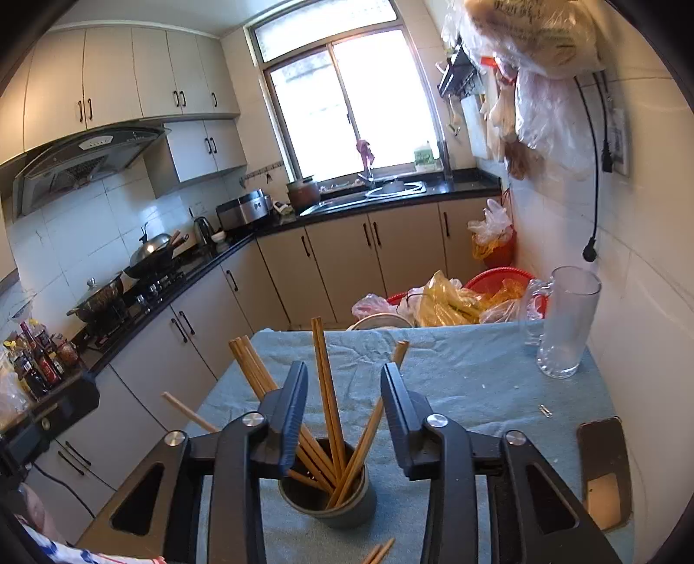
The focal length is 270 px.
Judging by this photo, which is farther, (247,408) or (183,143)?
(183,143)

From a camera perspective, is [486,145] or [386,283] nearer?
[486,145]

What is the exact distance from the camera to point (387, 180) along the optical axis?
64.89 inches

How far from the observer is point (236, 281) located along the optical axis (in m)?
1.403

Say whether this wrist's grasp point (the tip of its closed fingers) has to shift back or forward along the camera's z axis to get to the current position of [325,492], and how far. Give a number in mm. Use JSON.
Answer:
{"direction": "forward", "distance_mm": 102}

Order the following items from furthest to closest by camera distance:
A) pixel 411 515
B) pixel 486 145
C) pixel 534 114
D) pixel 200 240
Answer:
pixel 200 240 > pixel 486 145 > pixel 534 114 > pixel 411 515

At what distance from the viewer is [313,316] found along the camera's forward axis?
182.1 centimetres

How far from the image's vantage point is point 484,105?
0.742m

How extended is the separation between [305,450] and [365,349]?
27.5 cm

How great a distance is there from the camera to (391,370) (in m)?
0.109

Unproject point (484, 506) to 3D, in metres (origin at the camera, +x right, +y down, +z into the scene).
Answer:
(0.157, 0.227, 0.195)

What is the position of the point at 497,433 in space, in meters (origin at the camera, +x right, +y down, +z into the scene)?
(0.199, 0.171, 0.268)

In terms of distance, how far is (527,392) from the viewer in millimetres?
299

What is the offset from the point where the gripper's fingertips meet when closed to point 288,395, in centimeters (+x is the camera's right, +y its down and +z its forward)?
(-2.1, -0.1, -3.6)

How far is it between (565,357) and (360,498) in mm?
341

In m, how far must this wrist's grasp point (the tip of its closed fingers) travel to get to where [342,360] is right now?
0.355

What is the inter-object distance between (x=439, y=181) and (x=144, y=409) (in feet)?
6.339

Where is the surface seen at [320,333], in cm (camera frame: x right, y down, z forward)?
(-1.9, 2.8, 22.4)

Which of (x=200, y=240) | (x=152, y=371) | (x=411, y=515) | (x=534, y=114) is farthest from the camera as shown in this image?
(x=200, y=240)

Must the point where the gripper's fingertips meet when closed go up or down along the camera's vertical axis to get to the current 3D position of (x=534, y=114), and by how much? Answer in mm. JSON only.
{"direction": "up", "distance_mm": 405}

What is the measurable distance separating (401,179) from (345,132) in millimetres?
560

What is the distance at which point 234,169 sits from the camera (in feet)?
6.140

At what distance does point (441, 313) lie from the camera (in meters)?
0.729

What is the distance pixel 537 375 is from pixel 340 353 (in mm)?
350

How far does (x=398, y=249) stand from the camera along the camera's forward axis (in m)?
1.388

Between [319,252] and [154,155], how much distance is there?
50.41 inches

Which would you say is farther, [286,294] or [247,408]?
[286,294]
